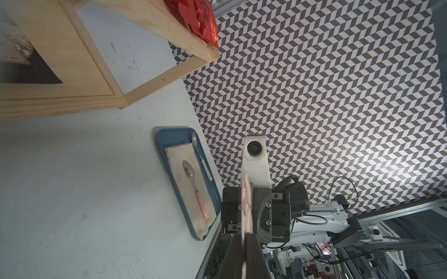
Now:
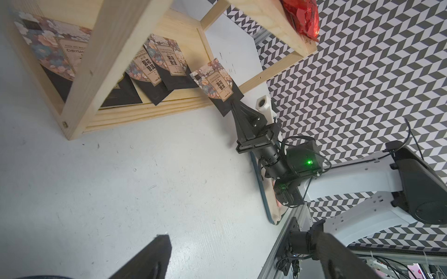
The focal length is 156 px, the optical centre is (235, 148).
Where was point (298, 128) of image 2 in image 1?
[221, 132]
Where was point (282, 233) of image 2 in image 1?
[211, 246]
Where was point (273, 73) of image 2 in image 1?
[178, 75]
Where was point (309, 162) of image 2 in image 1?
moved
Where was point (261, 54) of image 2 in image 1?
[177, 54]
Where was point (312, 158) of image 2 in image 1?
moved
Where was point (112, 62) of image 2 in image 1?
out of view
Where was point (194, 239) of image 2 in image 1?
out of view
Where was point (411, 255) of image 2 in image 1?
hidden
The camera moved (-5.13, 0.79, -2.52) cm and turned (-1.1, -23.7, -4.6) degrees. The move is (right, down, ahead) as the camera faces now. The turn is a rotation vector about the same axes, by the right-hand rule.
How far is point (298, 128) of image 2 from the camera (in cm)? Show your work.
In image 1: (221, 132)
Lens distortion: small
With the camera's turn undone = (221, 132) rotated by (1.1, 23.7, 4.6) degrees = (289, 130)
Shift in x = 289 - 298 = -9 px, too small to triangulate
Estimated depth ≈ 73.6 cm
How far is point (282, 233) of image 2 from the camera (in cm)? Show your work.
In image 1: (211, 246)
Lens distortion: small, but non-square pixels can throw off triangulation
Estimated depth ≈ 50.6 cm
